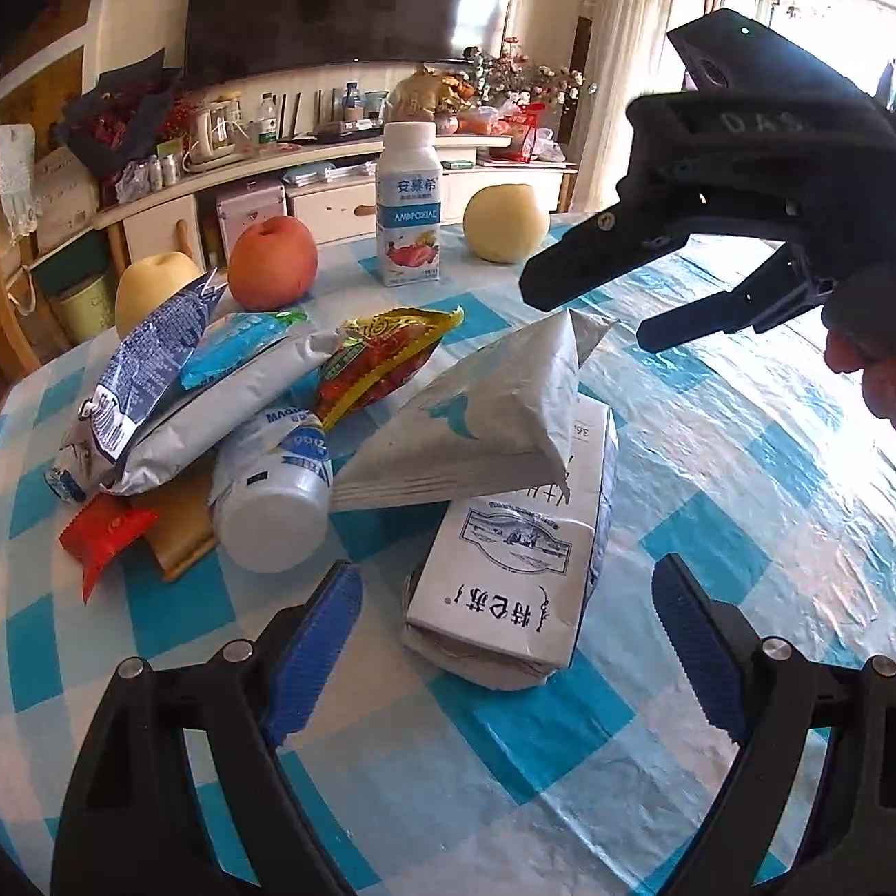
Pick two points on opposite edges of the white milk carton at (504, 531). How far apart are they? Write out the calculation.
Real size ≈ 6.0 cm
Opposite edges: (446, 513), (601, 562)
Apparent size = √((601 − 446)² + (562 − 513)²) = 163 px
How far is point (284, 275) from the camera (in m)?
0.281
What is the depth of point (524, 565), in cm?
14.3
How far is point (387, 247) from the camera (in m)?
0.308
